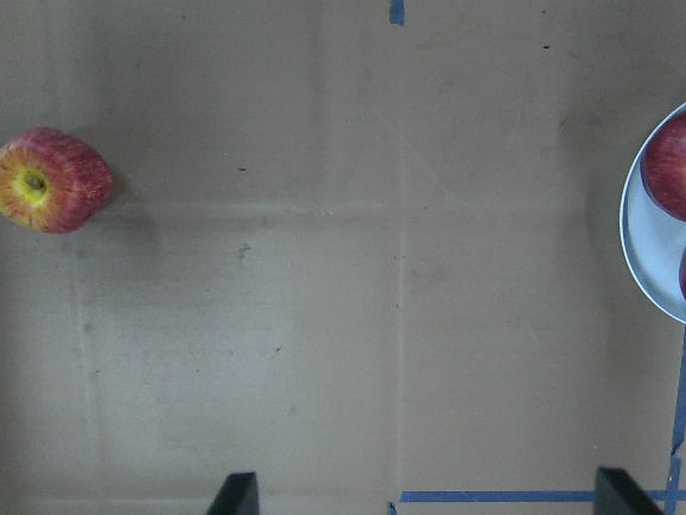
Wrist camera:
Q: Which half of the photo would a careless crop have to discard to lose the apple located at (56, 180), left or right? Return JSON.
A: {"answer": "left"}
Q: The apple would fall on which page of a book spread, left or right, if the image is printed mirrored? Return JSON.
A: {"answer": "right"}
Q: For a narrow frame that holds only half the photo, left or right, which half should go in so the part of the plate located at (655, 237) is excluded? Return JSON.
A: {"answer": "left"}
